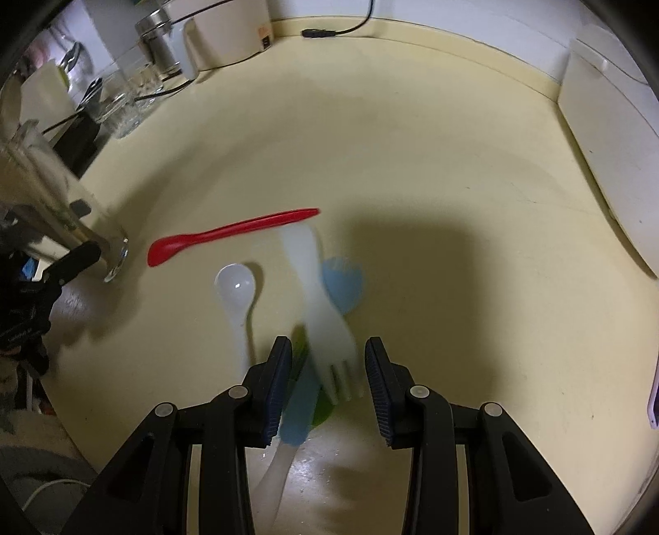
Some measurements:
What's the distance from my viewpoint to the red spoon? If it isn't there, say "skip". 16.8 centimeters
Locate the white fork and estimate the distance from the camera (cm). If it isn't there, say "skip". (324, 324), 14.0 centimeters
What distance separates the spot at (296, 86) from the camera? 23.4 centimeters
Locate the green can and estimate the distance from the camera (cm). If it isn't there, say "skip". skip
